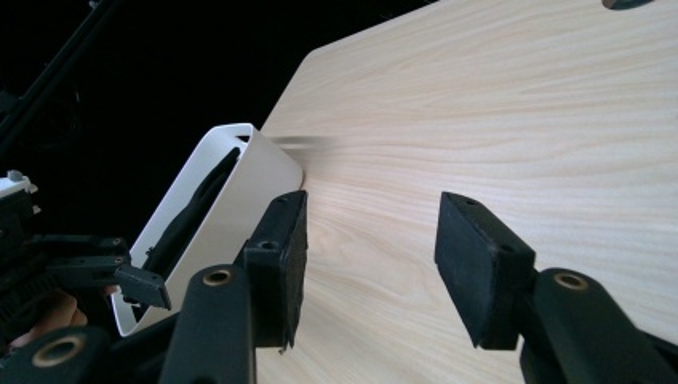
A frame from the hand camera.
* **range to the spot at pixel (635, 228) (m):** 0.191
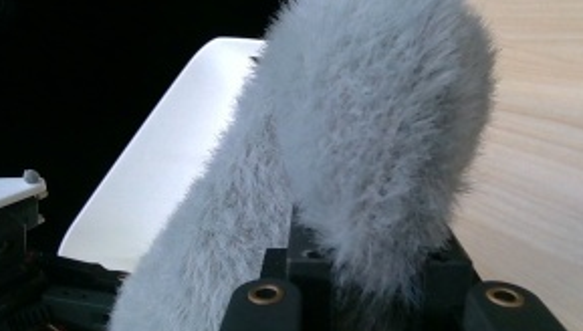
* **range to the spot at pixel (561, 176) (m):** 0.244
